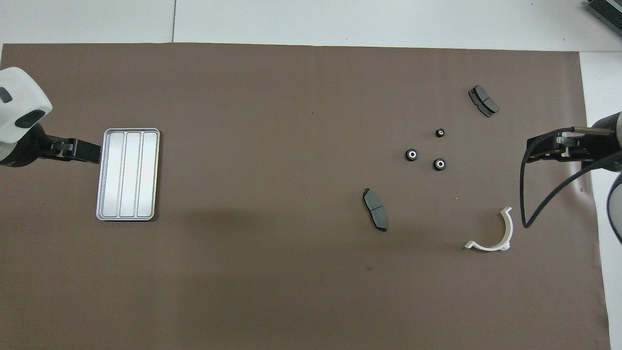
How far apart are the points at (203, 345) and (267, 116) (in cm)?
60.2
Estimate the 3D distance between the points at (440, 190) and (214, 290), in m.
0.638
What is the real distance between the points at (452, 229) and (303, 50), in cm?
62.5
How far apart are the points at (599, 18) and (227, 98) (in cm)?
107.4
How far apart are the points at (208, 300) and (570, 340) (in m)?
0.904
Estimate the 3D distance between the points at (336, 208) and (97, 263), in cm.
61.4
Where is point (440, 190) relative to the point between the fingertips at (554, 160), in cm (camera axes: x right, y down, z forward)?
-6.3, 6.5, 32.5
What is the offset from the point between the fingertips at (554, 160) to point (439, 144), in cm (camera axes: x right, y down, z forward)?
-6.1, -5.9, 33.9
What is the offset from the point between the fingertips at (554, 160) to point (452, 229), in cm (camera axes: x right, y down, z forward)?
-3.8, 16.4, 30.8
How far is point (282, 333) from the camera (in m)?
0.824
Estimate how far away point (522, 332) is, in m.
0.829
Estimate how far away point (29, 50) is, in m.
0.931
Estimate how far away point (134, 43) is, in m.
0.931
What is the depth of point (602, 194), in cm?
88.2
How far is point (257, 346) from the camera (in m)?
0.821
